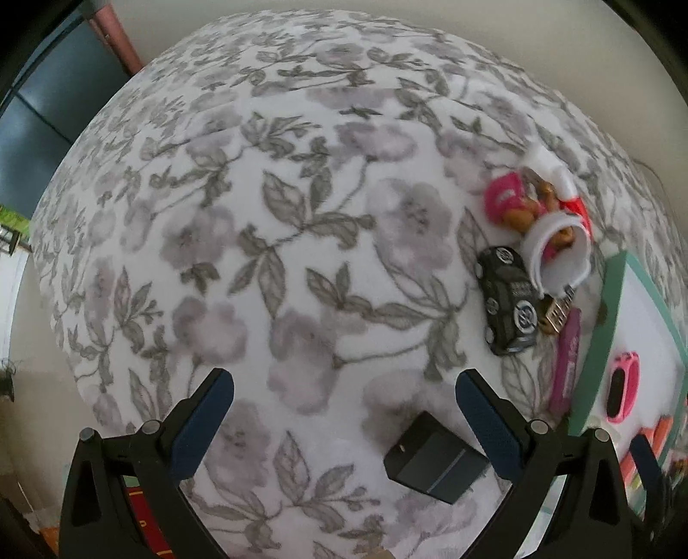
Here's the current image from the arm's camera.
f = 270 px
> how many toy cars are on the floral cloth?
just one
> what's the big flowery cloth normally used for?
covering a table or bed
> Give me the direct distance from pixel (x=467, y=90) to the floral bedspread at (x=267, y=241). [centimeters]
26.9
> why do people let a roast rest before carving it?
resting helps the meat hold on to its juices when it's cut.
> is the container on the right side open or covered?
it's open, you can see the things inside it.
